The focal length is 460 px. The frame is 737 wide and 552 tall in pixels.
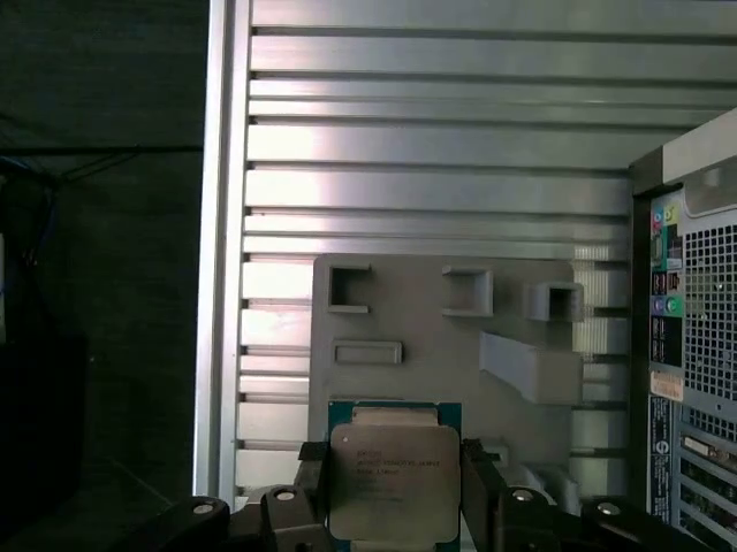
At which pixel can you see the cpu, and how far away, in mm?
(392, 474), 149 mm

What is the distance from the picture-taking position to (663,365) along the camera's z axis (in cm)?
34.9

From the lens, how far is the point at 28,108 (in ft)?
4.20

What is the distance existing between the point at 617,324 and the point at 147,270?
118.4 cm

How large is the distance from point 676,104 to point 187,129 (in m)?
1.20

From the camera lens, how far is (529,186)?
39.1 cm

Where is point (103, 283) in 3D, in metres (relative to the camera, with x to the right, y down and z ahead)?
(-0.723, 0.007, 1.246)

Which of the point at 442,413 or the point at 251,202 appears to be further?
the point at 251,202

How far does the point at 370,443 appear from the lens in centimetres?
15.0

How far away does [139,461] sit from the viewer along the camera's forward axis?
1.22 m

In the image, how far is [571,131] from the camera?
0.39 metres

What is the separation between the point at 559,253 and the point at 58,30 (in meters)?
1.54

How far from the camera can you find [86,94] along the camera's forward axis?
1277mm

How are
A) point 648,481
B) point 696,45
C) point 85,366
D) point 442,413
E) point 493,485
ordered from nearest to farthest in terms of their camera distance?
point 493,485 < point 442,413 < point 648,481 < point 696,45 < point 85,366

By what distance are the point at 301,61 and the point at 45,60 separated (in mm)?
1307

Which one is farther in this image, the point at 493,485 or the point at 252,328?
the point at 252,328

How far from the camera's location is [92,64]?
1281 mm

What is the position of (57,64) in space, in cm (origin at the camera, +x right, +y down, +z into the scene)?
(-87.9, -61.4, 128.3)
